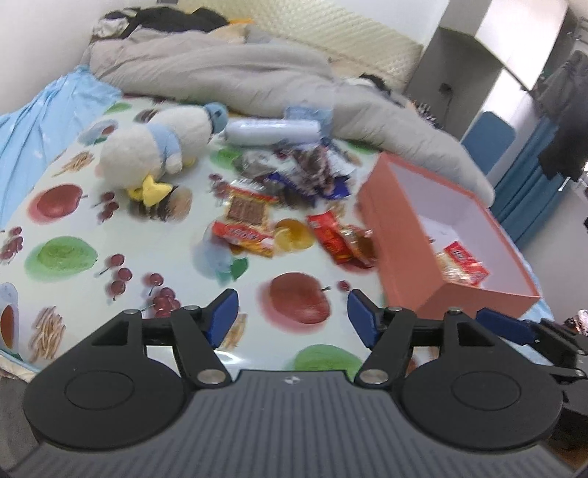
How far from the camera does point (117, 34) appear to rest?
1.076m

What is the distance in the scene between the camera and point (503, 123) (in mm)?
1342

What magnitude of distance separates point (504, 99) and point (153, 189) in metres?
2.256

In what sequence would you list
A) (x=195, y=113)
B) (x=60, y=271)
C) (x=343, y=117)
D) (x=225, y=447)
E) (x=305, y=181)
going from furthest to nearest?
(x=343, y=117), (x=305, y=181), (x=195, y=113), (x=60, y=271), (x=225, y=447)

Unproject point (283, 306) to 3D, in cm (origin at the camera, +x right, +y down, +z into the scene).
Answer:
(-1.3, 9.4, 33.4)

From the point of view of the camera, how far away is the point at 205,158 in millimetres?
511

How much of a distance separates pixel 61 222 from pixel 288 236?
35.5 cm

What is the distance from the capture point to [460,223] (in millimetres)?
631

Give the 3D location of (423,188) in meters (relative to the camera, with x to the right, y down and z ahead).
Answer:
(0.304, -0.097, 0.589)

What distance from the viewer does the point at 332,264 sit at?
0.423m

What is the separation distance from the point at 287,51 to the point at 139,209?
728mm

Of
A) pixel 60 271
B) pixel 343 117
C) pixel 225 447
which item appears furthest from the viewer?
pixel 343 117

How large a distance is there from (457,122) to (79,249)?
2304 millimetres

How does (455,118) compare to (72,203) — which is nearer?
(72,203)

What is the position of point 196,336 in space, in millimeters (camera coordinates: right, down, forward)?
(-31, 33, 78)

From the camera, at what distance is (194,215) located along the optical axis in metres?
0.398

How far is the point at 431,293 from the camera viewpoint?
307mm

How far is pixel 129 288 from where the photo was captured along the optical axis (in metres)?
0.267

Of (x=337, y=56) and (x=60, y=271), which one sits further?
(x=337, y=56)

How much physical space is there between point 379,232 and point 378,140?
0.460m

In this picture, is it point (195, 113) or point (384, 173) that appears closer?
point (195, 113)

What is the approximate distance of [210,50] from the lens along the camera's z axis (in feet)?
2.145

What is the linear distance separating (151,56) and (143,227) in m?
0.665
